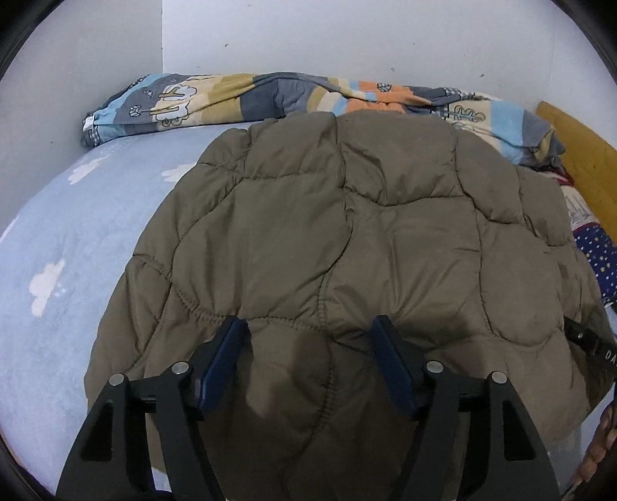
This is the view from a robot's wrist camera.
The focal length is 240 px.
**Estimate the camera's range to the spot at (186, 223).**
138 mm

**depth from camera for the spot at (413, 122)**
159 mm

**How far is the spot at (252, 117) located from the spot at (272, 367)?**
614 mm

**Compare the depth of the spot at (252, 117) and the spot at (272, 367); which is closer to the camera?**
the spot at (272, 367)

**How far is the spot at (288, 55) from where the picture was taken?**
716 mm

